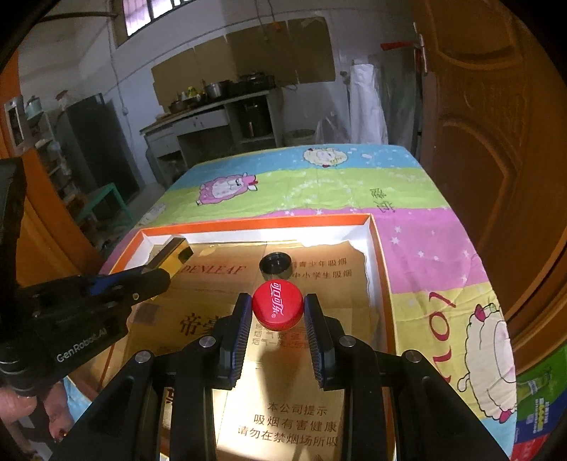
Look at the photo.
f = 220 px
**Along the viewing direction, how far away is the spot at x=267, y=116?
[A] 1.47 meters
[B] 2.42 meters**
[A]

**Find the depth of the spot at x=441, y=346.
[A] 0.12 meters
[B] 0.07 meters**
[A]

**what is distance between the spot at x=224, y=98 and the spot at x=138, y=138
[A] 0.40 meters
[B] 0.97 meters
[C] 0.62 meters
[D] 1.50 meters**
[D]

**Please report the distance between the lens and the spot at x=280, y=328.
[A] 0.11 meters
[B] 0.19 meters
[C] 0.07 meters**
[A]

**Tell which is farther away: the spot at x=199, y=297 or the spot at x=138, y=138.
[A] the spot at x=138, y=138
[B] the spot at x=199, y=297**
[A]

